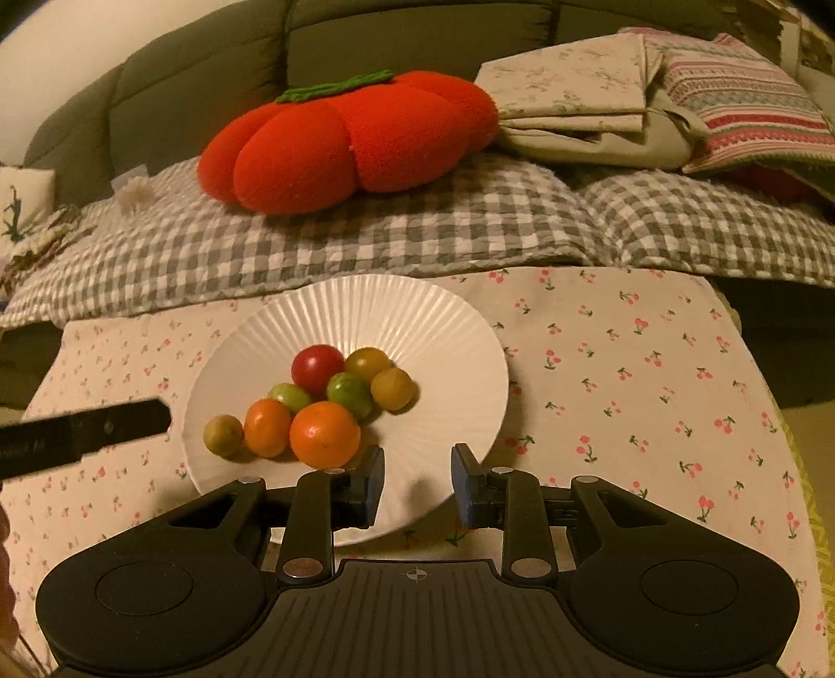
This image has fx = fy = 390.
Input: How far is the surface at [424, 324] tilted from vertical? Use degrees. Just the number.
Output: 59
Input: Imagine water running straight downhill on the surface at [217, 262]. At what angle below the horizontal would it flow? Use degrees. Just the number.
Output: 36
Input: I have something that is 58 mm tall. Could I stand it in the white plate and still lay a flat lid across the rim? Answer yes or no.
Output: No
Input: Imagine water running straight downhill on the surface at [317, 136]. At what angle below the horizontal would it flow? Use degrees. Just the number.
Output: 36
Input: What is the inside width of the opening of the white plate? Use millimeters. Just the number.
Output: 198
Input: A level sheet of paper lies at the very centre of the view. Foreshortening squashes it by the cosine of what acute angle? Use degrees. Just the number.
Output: 46
